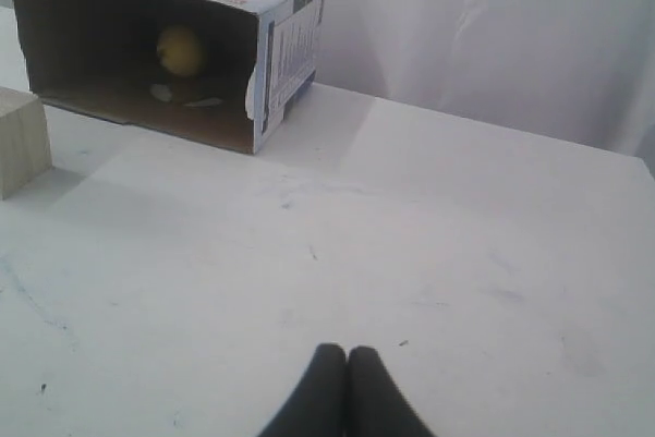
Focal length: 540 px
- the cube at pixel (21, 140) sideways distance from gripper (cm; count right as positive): -24.7
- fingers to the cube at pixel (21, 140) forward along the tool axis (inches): 12.6
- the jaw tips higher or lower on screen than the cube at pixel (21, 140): lower
